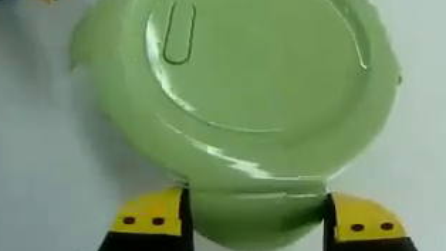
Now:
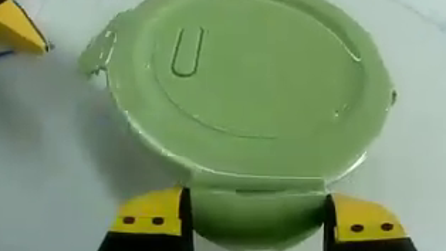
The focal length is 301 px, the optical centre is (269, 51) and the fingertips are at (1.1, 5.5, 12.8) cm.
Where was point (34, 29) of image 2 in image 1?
out of view
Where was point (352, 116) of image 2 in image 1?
[353, 112]
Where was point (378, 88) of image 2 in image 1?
[384, 81]
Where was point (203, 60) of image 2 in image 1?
[198, 40]
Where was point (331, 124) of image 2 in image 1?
[329, 119]
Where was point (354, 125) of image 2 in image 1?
[354, 121]
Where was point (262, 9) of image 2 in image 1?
out of view
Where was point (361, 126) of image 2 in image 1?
[362, 123]
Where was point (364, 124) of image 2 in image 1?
[365, 120]
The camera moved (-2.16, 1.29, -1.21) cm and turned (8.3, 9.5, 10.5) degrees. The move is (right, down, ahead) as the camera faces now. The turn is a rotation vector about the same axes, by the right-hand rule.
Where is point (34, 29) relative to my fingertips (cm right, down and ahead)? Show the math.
Match in image 1: out of view, so can't triangulate
Estimated depth ~ 13.7 cm
Right of the camera ~ -13.8 cm
Down from the camera ~ -1.3 cm
From the fingertips = (right, down, depth) - fingertips = (-13.8, -1.3, 13.7) - (1.1, 5.5, 12.8) = (-14.9, -6.8, 0.9) cm
Would the fingertips close on that exact spot? no
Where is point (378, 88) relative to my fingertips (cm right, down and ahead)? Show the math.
Match in image 1: (384, 81)
Lens distortion: small
Without the rotation = (384, 81) rotated by (-8.3, -9.5, -10.5) degrees = (339, 107)
Parallax in x = 339 - 378 = -39 px
Pixels from centre = 339 - 269 = 70 px
Depth = (focal length * move right - pixels from centre * move ahead) / parallax = (301 * (-2.16) - 70 * (-1.21)) / (-39) = (-650.16 - (-84.7)) / (-39) = -565.46 / (-39) = 14.5 cm
Right of the camera ~ 5.6 cm
Down from the camera ~ 1.9 cm
From the fingertips = (right, down, depth) - fingertips = (5.6, 1.9, 14.5) - (1.1, 5.5, 12.8) = (4.5, -3.6, 1.7) cm
Would the fingertips close on that exact spot? no
